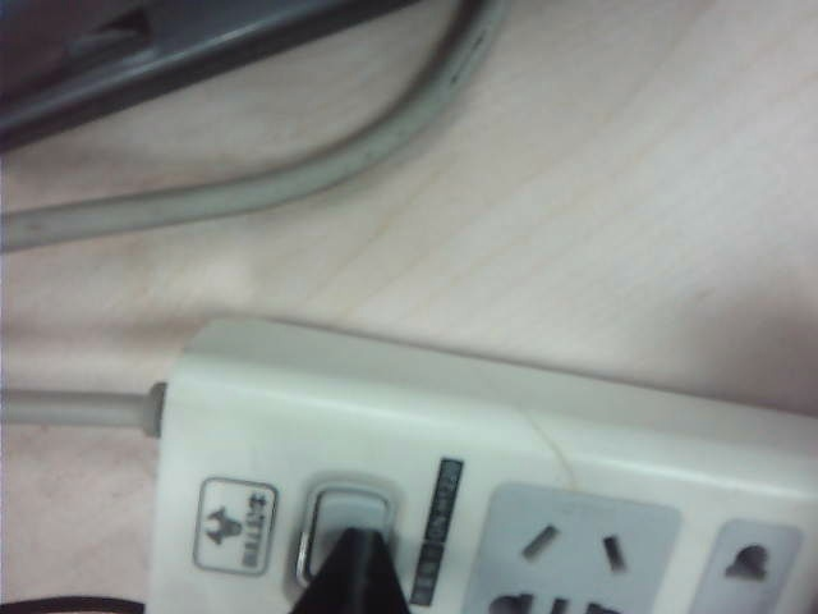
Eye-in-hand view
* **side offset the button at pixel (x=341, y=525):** Left: 0.3 centimeters.
